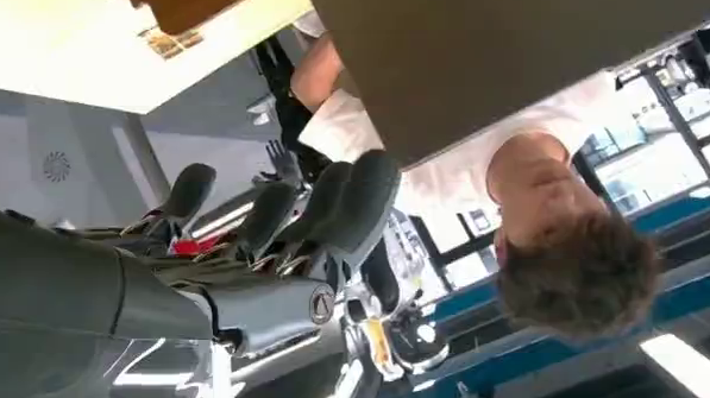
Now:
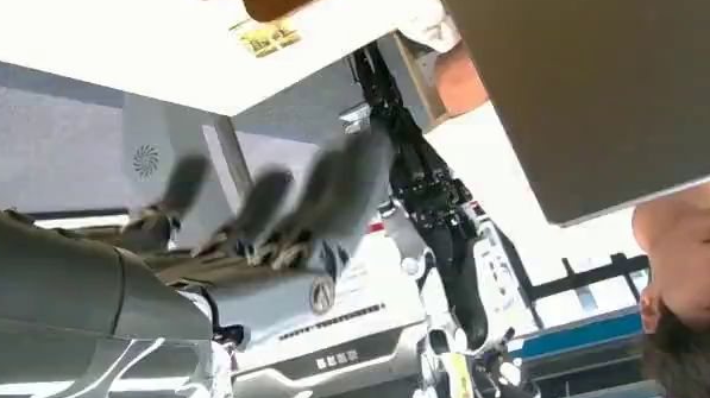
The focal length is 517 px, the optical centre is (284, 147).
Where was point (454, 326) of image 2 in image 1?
[368, 293]
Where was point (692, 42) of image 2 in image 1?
[480, 32]
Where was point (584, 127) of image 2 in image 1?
[416, 97]
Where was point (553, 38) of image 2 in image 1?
[393, 33]
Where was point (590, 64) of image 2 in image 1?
[418, 51]
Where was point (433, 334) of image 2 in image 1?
[351, 304]
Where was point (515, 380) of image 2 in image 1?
[430, 339]
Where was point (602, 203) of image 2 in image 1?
[429, 150]
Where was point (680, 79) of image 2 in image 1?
[474, 58]
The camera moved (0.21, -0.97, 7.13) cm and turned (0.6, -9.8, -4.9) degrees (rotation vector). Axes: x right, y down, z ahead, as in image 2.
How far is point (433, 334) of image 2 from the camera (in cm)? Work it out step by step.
Same point in image 1: (351, 304)
Lens distortion: small
Corrected for the turn = (351, 304) rotated by (-0.6, 9.8, 4.9) degrees = (429, 325)
Disparity in y = 325 − 334 = -9 px, too small to triangulate
Depth ≈ 182.6 cm
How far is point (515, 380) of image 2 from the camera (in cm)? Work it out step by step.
Same point in image 1: (430, 339)
Lens distortion: small
Corrected for the turn = (430, 339) rotated by (-0.6, 9.8, 4.9) degrees = (513, 374)
Disparity in y = 374 − 380 = -6 px, too small to triangulate
Depth ≈ 192.1 cm
